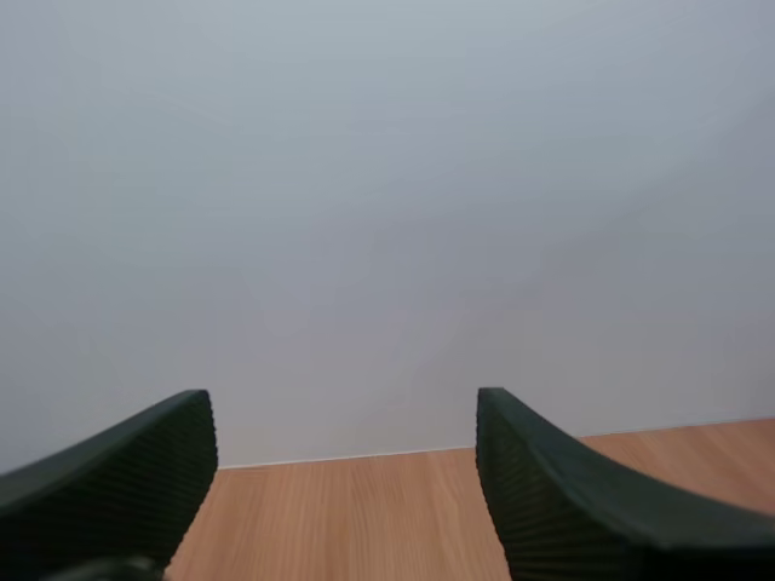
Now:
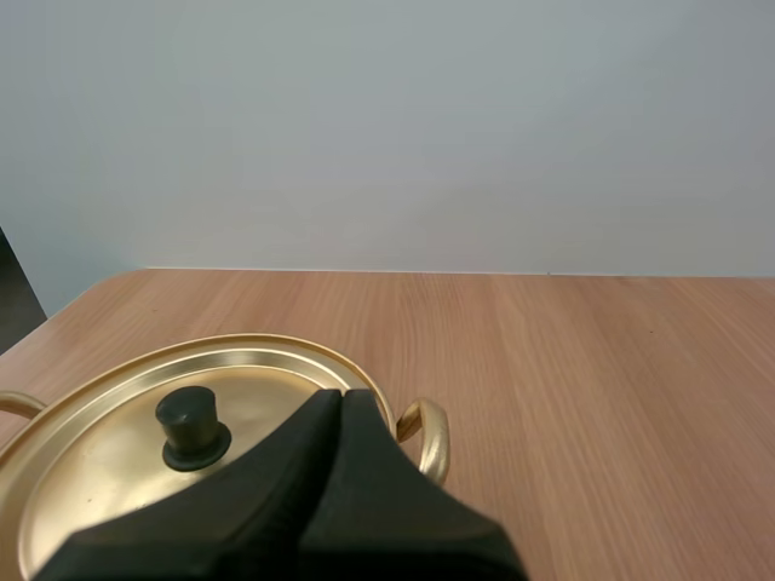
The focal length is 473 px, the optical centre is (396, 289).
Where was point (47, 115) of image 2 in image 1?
[23, 371]
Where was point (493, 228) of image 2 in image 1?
[424, 417]
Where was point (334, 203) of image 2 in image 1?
[287, 413]
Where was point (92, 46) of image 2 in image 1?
[67, 319]
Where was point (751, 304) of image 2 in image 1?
[635, 462]
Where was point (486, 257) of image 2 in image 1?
[421, 439]
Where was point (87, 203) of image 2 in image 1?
[59, 434]
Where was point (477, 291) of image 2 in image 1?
[417, 475]
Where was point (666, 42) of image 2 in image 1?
[538, 281]
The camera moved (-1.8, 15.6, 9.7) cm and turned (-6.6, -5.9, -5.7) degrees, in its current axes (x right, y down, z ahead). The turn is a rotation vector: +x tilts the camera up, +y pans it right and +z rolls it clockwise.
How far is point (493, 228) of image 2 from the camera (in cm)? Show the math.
Match in image 1: (424, 417)
Lens distortion: small
Without the rotation = (424, 417) rotated by (6.6, 5.9, 5.7) degrees = (462, 366)
Parallax in y = 366 - 228 = 138 px
Pixels from centre = 366 - 289 = 77 px
Depth = (focal length * move down - pixels from centre * move ahead) / parallax = (473 * 15.6 - 77 * 9.7) / 138 = (7378.8 - 746.9) / 138 = 6631.9 / 138 = 48.1 cm
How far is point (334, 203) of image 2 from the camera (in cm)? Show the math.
Match in image 1: (287, 413)
Lens distortion: small
Without the rotation = (287, 413) rotated by (6.6, 5.9, 5.7) degrees = (330, 346)
Parallax in y = 346 - 203 = 143 px
Pixels from centre = 346 - 289 = 57 px
Depth = (focal length * move down - pixels from centre * move ahead) / parallax = (473 * 15.6 - 57 * 9.7) / 143 = (7378.8 - 552.9) / 143 = 6825.9 / 143 = 47.7 cm
